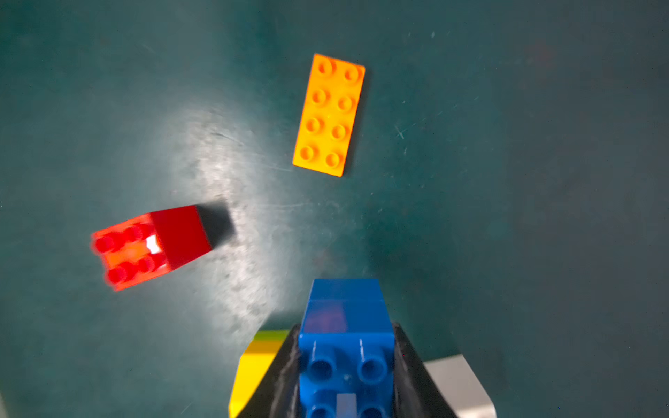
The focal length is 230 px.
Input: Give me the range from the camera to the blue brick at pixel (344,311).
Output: I'd say 9.1 cm.
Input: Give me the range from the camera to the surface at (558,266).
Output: I'd say 16.4 cm.
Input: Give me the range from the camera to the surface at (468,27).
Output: I'd say 15.4 cm.
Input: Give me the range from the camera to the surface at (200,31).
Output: I'd say 15.5 cm.
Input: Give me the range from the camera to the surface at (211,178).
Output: I'd say 16.2 cm.
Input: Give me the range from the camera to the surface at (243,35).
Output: I'd say 15.5 cm.
